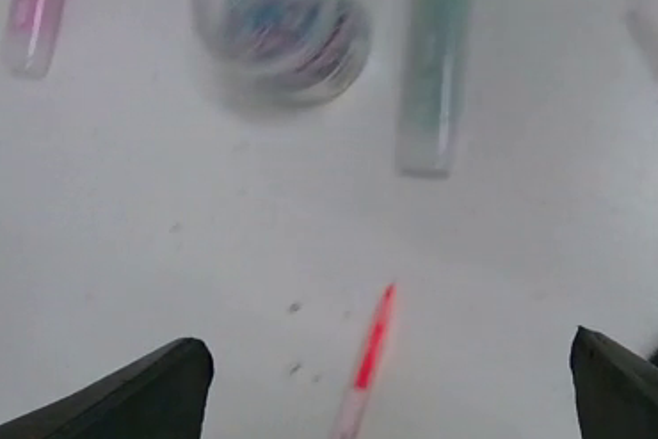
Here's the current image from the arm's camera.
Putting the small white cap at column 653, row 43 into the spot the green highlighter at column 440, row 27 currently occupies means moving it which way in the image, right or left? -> left
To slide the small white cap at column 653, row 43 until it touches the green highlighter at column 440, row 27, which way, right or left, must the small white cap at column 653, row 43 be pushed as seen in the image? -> left
